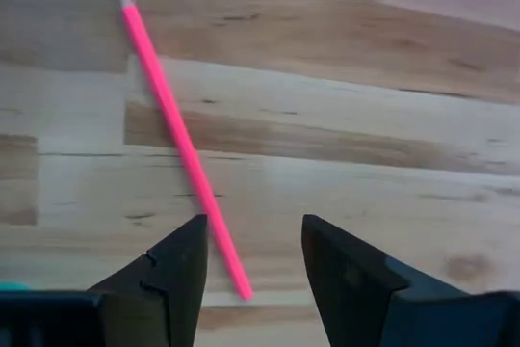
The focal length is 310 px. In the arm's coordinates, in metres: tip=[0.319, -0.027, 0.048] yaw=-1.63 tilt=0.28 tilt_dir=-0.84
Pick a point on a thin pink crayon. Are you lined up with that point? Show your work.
Thin pink crayon: at (177, 136)
Spot straight below the gripper: (227, 194)
Offset right in the picture ≈ -0.027 m
Offset up in the picture ≈ 0.031 m
Picture right, in the arm's axes = (cos(yaw), sin(yaw)) = (cos(-1.63), sin(-1.63)) = (-0.059, -0.998)
Picture up, in the arm's axes = (-sin(yaw), cos(yaw)) = (0.998, -0.059)
Move = offset right × picture right + offset up × picture up = -0.027 × (-0.059, -0.998) + 0.031 × (0.998, -0.059) = (0.033, 0.025) m
Goal = tip + move = (0.319, -0.027) + (0.033, 0.025) = (0.352, -0.002) m
Length of the move = √(0.033² + 0.025²) = 0.041 m
Lined up (within 0.02 m)? 0.041 ≥ 0.02, so no
